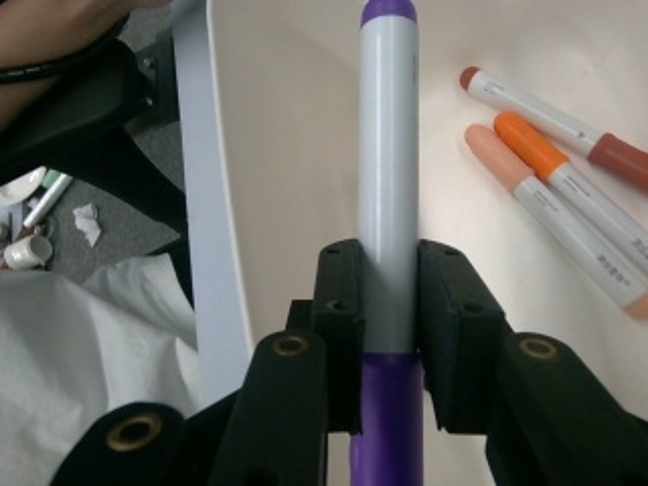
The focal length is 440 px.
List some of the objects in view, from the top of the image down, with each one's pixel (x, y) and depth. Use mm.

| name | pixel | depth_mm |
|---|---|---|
| crumpled white paper | [86, 217] | 1315 |
| white cup | [29, 252] | 1300 |

